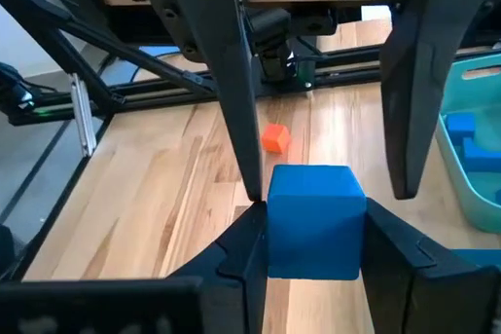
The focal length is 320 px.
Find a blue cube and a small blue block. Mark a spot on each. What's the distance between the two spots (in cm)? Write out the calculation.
Blue cube: pixel (460, 121), depth ≈ 39.2 cm
Small blue block: pixel (315, 199), depth ≈ 9.3 cm
Difference in the image plane ≈ 22.4 cm
Depth difference = 39.2 - 9.3 = 29.9 cm
Distance = √(difference in the image plane² + depth difference²) = √(22.4² + 29.9²) = 37.4 cm
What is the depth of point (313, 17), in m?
0.130
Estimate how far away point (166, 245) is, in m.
0.430
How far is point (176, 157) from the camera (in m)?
0.529
